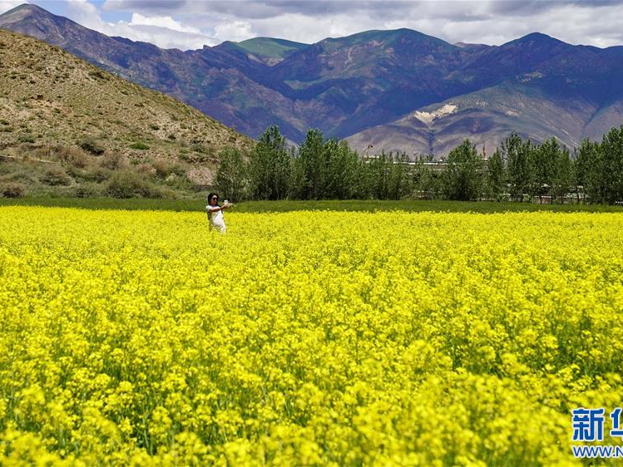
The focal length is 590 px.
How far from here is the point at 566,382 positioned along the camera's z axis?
7.24 m

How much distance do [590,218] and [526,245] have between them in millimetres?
14111

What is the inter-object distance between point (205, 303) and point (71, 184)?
53198 mm

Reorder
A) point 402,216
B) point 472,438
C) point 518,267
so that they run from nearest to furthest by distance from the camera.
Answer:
point 472,438 → point 518,267 → point 402,216

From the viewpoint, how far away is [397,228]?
2451 cm

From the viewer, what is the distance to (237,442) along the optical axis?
17.5 feet

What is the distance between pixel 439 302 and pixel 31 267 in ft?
32.8

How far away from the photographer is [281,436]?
518cm

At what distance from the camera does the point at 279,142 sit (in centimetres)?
5919

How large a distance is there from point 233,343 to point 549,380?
4471 millimetres

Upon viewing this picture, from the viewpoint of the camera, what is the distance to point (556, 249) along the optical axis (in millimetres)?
17617

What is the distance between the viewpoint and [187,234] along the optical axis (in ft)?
74.7

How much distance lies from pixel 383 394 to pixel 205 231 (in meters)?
18.4

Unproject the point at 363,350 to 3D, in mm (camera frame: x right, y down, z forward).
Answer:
(726, 1619, 8212)

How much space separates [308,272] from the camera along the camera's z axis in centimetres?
1498

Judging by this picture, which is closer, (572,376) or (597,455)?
(597,455)

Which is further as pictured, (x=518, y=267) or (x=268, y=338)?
(x=518, y=267)

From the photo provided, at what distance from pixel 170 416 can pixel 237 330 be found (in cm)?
273

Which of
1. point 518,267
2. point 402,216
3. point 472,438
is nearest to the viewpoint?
point 472,438

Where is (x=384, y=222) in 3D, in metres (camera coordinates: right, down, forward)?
(3.46, -0.53, 28.01)

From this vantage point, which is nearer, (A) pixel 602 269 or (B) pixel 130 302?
(B) pixel 130 302

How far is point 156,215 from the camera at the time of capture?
33306 mm

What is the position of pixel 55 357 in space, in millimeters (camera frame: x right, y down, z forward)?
(-3670, 1782, 8537)
